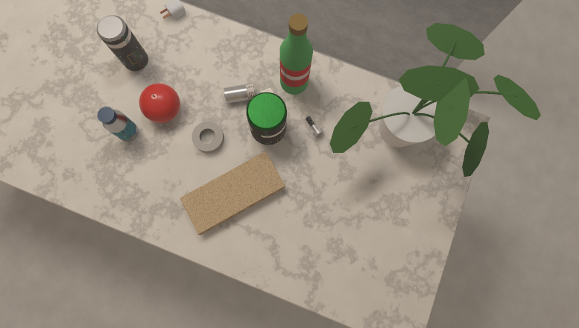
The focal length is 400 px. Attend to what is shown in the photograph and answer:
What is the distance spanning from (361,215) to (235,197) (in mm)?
252

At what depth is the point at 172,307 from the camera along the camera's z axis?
136.4 cm

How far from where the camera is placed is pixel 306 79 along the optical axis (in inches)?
31.37

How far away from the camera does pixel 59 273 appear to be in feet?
4.529

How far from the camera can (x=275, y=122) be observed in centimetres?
71.9

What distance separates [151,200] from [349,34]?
91.1cm

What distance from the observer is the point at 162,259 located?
139.6 cm

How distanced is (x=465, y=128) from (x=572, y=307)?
3.264 ft

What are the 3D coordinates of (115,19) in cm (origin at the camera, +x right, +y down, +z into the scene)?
(-31.7, -26.5, 73.0)

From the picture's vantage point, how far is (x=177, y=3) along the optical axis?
85.1cm

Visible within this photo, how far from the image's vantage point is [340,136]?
67.3cm

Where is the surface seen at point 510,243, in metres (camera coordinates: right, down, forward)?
(0.783, 0.282, 1.427)

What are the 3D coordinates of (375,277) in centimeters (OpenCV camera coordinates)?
(16.6, 21.9, 77.4)

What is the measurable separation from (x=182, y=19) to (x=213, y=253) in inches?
20.13

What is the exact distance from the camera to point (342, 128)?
0.671 m

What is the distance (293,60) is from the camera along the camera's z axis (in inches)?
27.62

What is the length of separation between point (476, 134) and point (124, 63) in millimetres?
682

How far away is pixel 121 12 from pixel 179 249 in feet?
1.754
